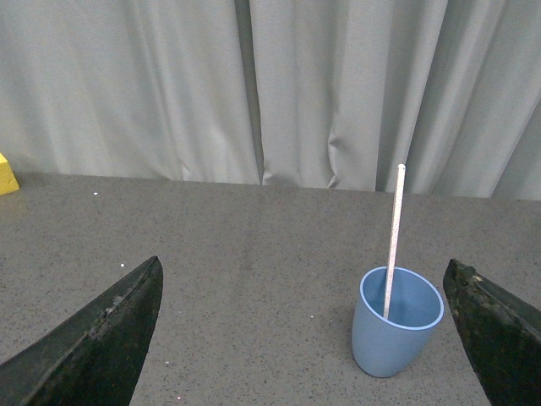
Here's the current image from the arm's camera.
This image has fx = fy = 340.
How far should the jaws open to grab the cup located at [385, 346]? 7.2cm
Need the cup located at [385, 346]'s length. 11.6cm
